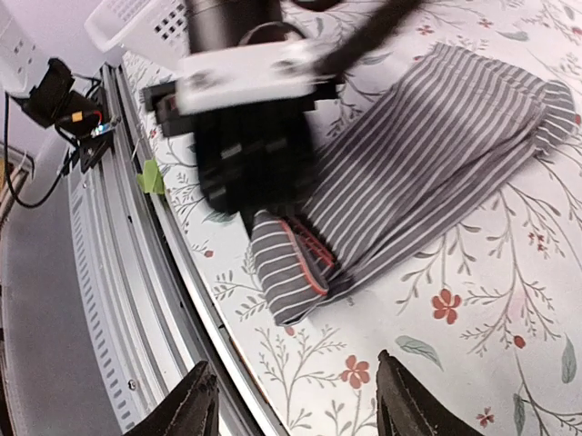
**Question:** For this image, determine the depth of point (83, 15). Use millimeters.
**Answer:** approx. 424 millimeters

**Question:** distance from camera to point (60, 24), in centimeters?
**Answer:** approx. 40.6 centimeters

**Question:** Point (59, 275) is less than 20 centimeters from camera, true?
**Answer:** no

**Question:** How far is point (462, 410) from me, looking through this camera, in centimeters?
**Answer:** approx. 12.7 centimeters

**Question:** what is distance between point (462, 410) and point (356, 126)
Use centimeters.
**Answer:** approx. 18.8 centimeters

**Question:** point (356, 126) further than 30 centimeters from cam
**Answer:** no

